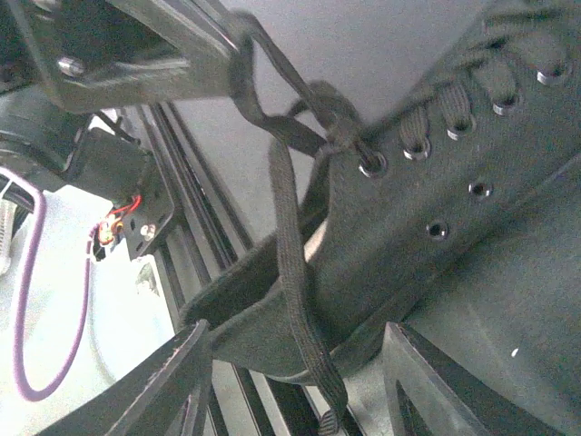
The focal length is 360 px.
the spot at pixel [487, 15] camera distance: 6 in
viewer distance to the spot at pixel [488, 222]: 5 in
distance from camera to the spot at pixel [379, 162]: 5 in
